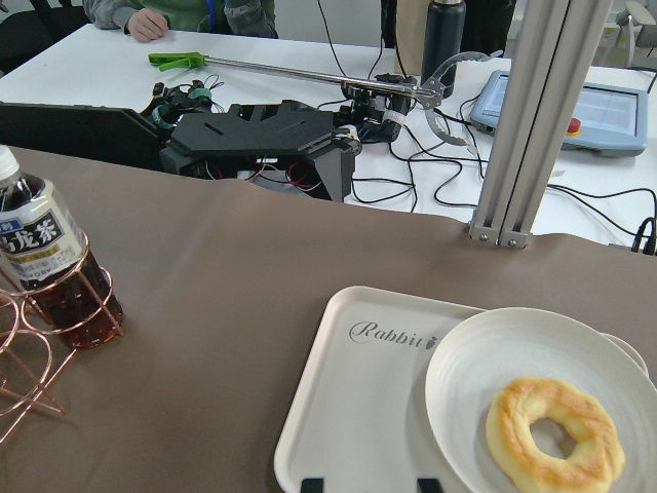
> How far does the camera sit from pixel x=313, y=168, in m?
0.746 metres
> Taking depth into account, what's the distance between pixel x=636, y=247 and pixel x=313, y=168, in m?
0.467 metres
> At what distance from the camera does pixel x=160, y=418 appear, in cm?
43.6 centimetres
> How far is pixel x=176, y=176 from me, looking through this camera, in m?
0.686 metres
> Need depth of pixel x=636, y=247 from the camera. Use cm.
63.4 centimetres
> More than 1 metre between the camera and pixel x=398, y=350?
no
